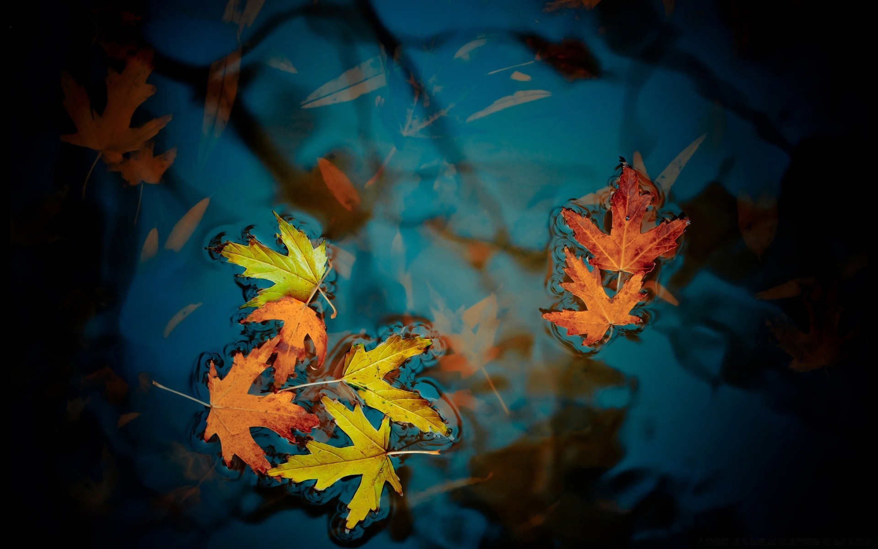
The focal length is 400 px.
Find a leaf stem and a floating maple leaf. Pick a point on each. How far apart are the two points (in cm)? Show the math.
Leaf stem: at (310, 384), depth ≈ 25.2 cm
Floating maple leaf: at (350, 460), depth ≈ 23.9 cm
Gap in the image plane ≈ 5.0 cm
Depth gap = 25.2 − 23.9 = 1.3 cm
Distance = √(gap in the image plane² + depth gap²) = √(5.0² + 1.3²) = 5.2 cm
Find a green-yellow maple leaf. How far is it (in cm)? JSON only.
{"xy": [381, 390], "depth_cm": 23.7}
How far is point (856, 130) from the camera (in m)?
0.26
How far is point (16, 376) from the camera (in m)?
0.26
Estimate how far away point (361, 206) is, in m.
0.25
